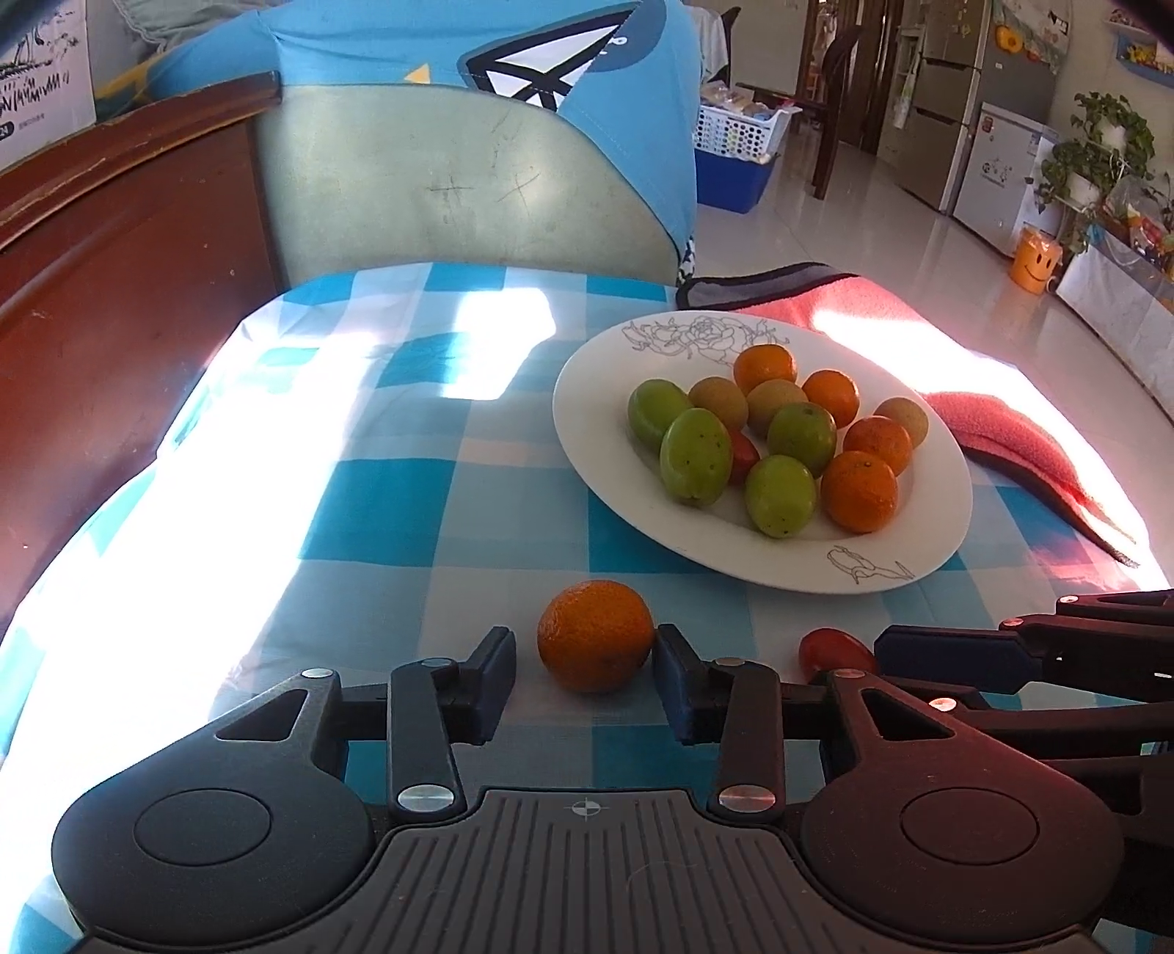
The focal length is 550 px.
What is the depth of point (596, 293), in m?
0.349
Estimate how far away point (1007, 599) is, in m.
0.190
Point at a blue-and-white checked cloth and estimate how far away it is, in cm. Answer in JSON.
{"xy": [382, 514], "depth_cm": 20.6}
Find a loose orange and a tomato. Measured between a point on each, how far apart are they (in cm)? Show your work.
Loose orange: pixel (594, 635), depth ≈ 13.8 cm
Tomato: pixel (833, 649), depth ≈ 15.6 cm
Difference across the image ≈ 7.6 cm
Depth difference = 15.6 - 13.8 = 1.8 cm
Straight-line distance = √(difference across the image² + depth difference²) = √(7.6² + 1.8²) = 7.8 cm
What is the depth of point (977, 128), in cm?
174.9
